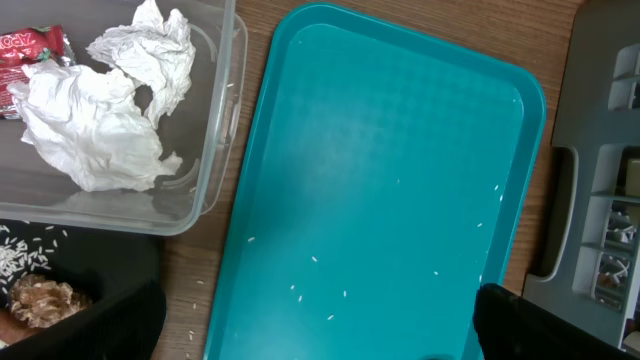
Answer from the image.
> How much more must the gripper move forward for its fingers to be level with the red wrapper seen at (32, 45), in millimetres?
194mm
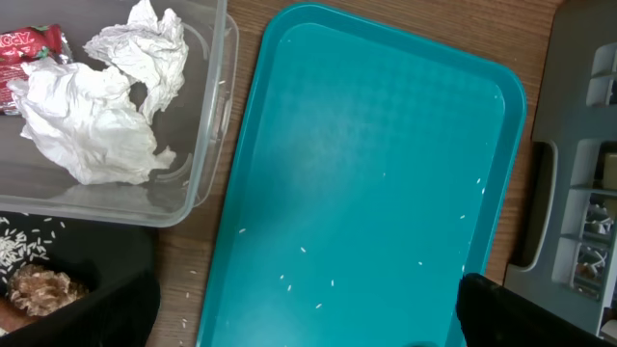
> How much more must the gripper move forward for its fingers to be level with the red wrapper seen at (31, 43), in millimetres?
194mm
